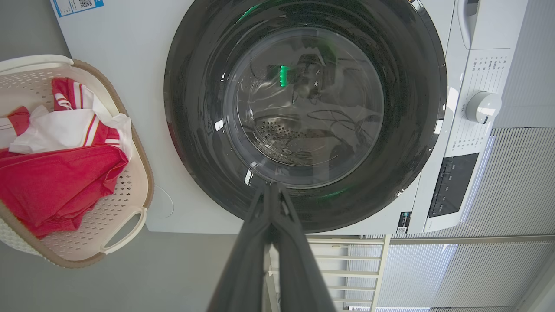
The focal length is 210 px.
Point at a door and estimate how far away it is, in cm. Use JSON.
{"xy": [303, 108], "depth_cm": 38.9}
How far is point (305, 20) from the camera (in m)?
0.316
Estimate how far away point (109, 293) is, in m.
0.453
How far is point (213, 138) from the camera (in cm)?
38.8
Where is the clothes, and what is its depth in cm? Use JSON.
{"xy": [57, 182], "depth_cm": 29.8}
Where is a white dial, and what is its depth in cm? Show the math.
Position in the image: (484, 105)
Edges: (478, 122), (487, 92)
Size in the image = √((487 − 478)² + (122 − 92)²) = 31 px
Physical size ≈ 4.7 cm
Depth = focal length × physical size / size in the image = 210 × 4.7 / 31 = 31.8 cm
